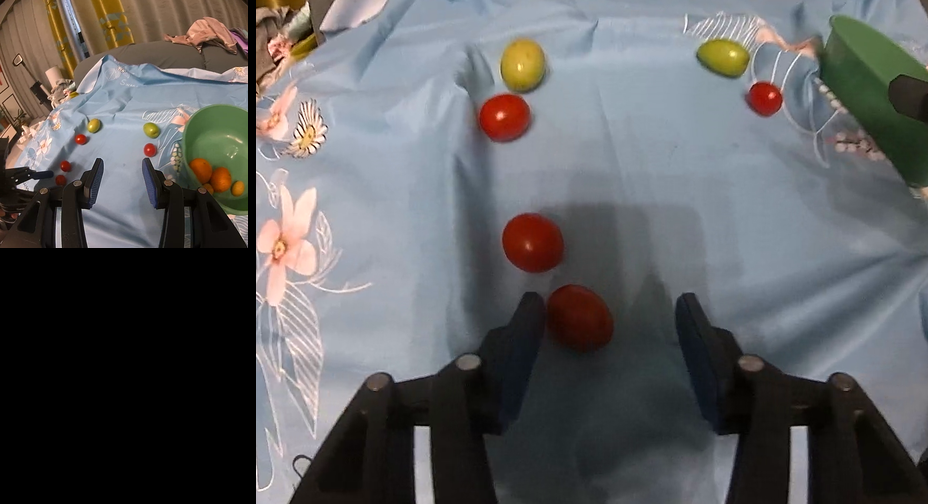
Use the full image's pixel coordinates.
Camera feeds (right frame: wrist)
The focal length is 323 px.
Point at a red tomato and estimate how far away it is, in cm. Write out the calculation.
Pixel: (580, 318)
Edge pixels: (579, 285), (581, 353)
Size in the image = sqrt((581 - 579)^2 + (353 - 285)^2) = 68 px
Real size ≈ 2.8 cm
Depth = focal length * real size / size in the image = 323 * 2.8 / 68 = 13.3 cm
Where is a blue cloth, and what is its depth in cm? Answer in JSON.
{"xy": [641, 171], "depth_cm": 19.0}
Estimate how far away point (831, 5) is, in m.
0.411
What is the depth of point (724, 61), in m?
0.242
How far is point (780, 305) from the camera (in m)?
0.146
